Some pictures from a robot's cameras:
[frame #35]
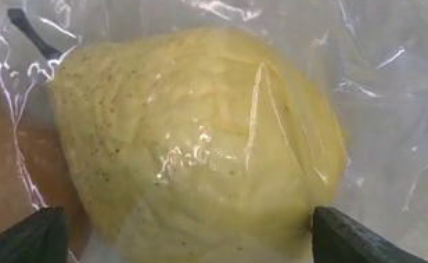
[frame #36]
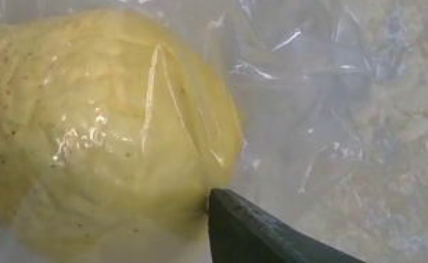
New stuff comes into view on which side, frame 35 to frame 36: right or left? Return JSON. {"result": "right"}
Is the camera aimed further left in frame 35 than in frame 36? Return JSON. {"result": "yes"}
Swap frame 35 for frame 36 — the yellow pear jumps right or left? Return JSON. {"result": "left"}
